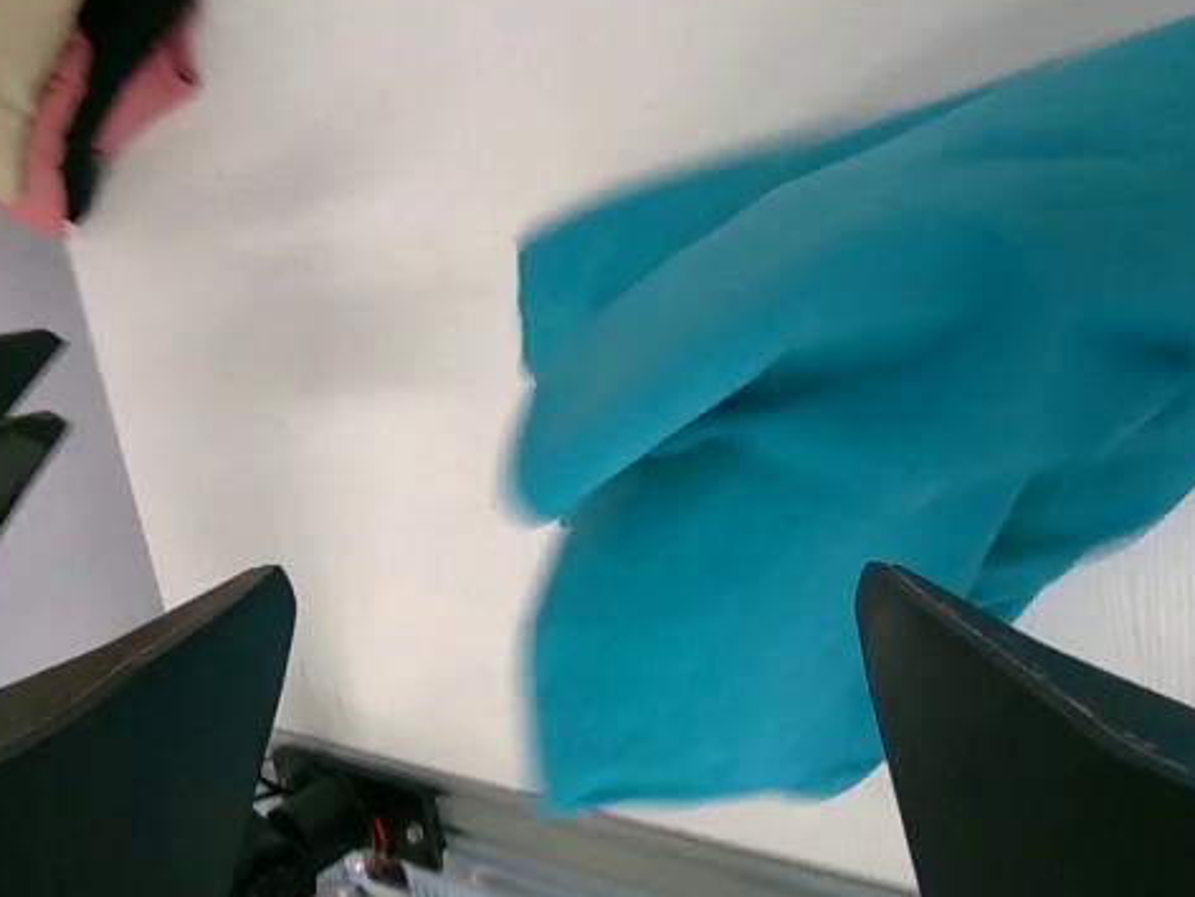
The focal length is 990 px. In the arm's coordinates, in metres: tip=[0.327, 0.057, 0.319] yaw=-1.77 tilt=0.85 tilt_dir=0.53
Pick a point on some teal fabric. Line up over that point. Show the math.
Teal fabric: at (1008, 388)
Spot straight below the gripper: (1001, 360)
Offset right in the picture ≈ 0.003 m
Offset up in the picture ≈ -0.010 m
Picture right, in the arm's axes = (cos(yaw), sin(yaw)) = (cos(-1.77), sin(-1.77)) = (-0.198, -0.980)
Picture up, in the arm's axes = (-sin(yaw), cos(yaw)) = (0.980, -0.198)
Move = offset right × picture right + offset up × picture up = 0.003 × (-0.198, -0.980) + (-0.010) × (0.980, -0.198) = (-0.010, -0.001) m
Target = tip + move = (0.327, 0.057) + (-0.010, -0.001) = (0.317, 0.056) m
Distance to move = √((-0.010)² + (-0.001)²) = 0.010 m
Lined up before moving (within 0.02 m)? 0.010 < 0.02, so yes
